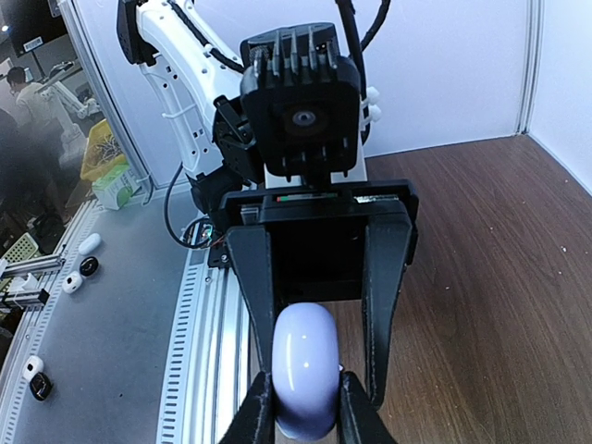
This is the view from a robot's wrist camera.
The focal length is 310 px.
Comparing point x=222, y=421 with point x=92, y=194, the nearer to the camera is point x=222, y=421.
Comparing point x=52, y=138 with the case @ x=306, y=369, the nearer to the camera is the case @ x=306, y=369.
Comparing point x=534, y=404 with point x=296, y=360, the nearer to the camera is point x=296, y=360.
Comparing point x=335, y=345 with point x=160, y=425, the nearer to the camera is point x=335, y=345.
